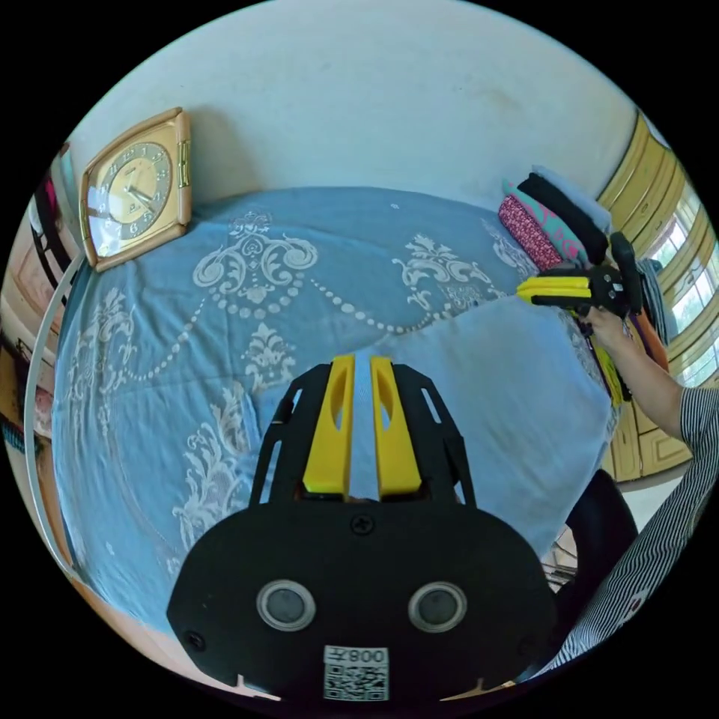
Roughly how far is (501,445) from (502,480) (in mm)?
71

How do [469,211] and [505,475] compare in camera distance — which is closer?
[505,475]

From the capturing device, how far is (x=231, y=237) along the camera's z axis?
468 mm

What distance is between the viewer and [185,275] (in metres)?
0.40

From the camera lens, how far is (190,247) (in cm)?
43.9

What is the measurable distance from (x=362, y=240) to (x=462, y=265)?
0.31m

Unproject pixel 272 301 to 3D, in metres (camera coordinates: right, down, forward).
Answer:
(-0.188, -0.136, 0.408)

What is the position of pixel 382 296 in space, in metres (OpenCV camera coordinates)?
(0.047, -0.157, 0.455)

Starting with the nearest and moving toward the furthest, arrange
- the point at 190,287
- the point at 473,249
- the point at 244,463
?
the point at 244,463 < the point at 190,287 < the point at 473,249

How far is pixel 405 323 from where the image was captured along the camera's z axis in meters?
0.43

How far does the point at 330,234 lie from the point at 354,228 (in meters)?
0.08

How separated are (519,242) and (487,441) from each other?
40.77 inches

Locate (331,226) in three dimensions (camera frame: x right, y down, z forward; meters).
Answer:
(-0.088, -0.409, 0.534)

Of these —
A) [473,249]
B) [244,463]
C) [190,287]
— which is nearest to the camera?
[244,463]

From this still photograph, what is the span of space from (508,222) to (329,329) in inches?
44.87

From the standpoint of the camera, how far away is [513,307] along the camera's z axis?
52.5 centimetres

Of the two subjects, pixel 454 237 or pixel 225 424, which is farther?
pixel 454 237

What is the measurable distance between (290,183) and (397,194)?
1.440ft

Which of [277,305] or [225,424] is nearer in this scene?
[225,424]

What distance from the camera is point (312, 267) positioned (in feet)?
1.51

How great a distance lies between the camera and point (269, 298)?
410mm

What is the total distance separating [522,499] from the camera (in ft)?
0.99

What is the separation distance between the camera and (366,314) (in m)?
0.43
